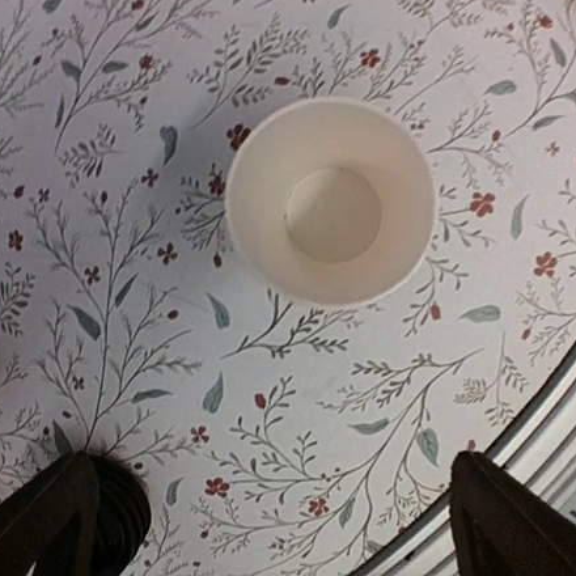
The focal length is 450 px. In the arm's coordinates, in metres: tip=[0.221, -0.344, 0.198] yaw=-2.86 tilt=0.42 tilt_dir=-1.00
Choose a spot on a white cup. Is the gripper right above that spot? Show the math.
White cup: pixel (331, 195)
Where the gripper would land: (311, 320)
Error right in the picture ~ 0.014 m
Error up in the picture ~ 0.081 m
Picture right, in the arm's axes = (cos(yaw), sin(yaw)) = (cos(-2.86), sin(-2.86)) = (-0.961, -0.278)
Picture up, in the arm's axes = (-sin(yaw), cos(yaw)) = (0.278, -0.961)
Move = error right * picture right + error up * picture up = 0.014 * (-0.961, -0.278) + 0.081 * (0.278, -0.961) = (0.009, -0.082) m
Target = tip + move = (0.221, -0.344) + (0.009, -0.082) = (0.230, -0.426) m
Distance to move = sqrt(0.009**2 + (-0.082)**2) = 0.082 m
Lined up (within 0.02 m)? 0.082 >= 0.02, so no
